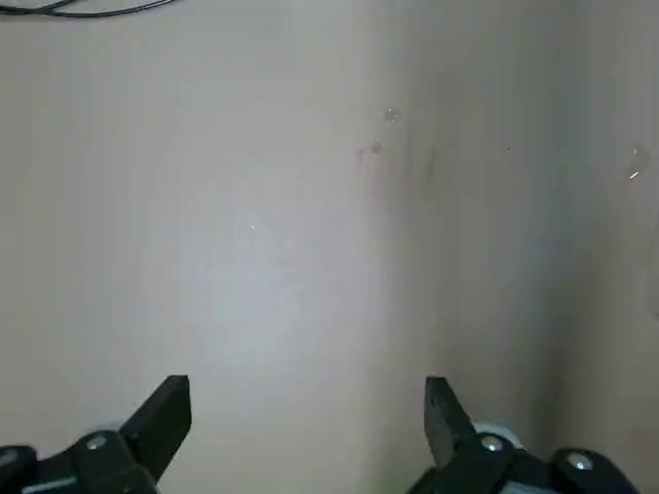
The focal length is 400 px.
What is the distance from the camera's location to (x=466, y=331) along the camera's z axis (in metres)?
0.624

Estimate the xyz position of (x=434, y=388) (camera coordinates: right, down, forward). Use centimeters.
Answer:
(3.5, 4.6, 13.5)

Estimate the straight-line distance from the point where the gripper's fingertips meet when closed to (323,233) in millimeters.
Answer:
452

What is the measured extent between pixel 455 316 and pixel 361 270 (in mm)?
164

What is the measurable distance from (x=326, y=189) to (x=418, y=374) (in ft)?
1.066

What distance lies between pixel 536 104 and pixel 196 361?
2.113 ft

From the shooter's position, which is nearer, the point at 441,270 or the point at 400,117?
the point at 400,117

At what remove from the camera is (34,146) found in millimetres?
582

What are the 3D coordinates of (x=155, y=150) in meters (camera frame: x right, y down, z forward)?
(-0.257, -0.149, 0.582)

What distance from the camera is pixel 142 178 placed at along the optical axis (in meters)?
0.589

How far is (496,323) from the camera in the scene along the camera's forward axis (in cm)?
62.2

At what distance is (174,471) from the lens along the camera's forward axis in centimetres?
67.2

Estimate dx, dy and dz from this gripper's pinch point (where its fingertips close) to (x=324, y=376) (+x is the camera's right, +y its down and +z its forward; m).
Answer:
(-0.002, 0.147, 0.483)

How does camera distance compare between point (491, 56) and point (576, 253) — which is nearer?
point (491, 56)

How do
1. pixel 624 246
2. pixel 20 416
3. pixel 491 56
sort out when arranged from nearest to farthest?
1. pixel 491 56
2. pixel 624 246
3. pixel 20 416

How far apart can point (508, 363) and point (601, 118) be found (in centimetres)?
39.0

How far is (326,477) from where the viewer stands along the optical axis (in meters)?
0.669

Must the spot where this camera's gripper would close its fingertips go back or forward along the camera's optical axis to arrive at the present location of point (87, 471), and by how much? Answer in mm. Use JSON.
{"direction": "back", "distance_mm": 70}

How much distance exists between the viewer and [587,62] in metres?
0.556

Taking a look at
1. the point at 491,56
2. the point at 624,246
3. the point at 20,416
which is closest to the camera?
the point at 491,56

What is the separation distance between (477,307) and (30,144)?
0.712 metres

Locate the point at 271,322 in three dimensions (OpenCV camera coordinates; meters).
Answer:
(-0.094, 0.109, 0.625)

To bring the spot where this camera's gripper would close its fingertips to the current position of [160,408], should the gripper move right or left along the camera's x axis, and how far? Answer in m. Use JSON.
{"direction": "left", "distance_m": 0.042}

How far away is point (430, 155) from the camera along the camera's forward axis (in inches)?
22.83

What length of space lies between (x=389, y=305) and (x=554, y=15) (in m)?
0.469

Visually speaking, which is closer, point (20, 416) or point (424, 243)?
point (424, 243)

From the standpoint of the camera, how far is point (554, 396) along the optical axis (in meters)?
0.641
